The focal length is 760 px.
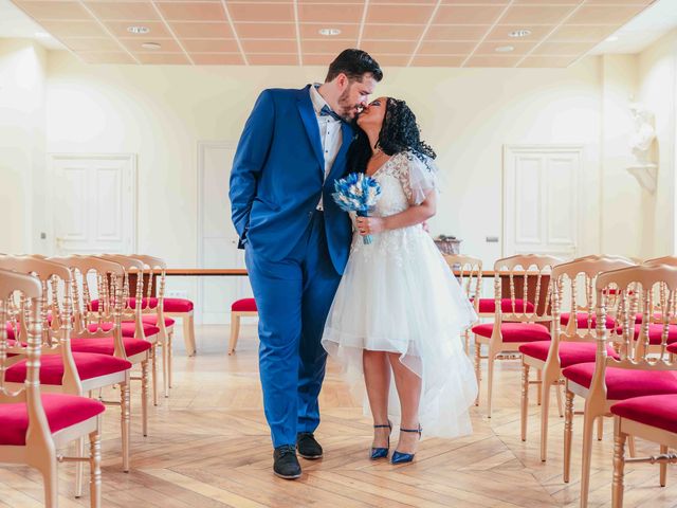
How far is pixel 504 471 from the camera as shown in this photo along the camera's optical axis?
326 cm

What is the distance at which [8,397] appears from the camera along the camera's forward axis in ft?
6.46

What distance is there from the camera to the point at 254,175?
326cm

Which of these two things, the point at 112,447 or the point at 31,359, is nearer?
the point at 31,359

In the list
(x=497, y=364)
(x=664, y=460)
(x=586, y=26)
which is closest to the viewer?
(x=664, y=460)

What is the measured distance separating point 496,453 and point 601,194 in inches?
288

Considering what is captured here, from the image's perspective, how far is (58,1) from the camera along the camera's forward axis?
728cm

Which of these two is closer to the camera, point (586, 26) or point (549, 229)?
point (586, 26)

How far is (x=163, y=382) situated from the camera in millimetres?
5230

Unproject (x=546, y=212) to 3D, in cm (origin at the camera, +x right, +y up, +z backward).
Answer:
(280, 56, -1020)

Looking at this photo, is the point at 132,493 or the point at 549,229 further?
the point at 549,229

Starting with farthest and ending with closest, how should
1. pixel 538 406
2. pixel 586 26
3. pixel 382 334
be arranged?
1. pixel 586 26
2. pixel 538 406
3. pixel 382 334

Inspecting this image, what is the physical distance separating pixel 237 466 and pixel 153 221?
7.26m

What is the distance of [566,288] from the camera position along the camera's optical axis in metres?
9.68

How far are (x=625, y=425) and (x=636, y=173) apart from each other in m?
7.97

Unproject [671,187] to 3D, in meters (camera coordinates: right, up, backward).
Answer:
(3.99, 0.79, -9.09)

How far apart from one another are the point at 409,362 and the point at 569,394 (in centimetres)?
68

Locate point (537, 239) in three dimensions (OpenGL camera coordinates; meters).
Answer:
(2.68, 0.19, -10.18)

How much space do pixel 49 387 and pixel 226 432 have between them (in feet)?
4.11

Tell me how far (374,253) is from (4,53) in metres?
7.84

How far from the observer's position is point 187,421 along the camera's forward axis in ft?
13.8

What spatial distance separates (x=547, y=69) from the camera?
10.1m

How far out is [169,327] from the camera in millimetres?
5207
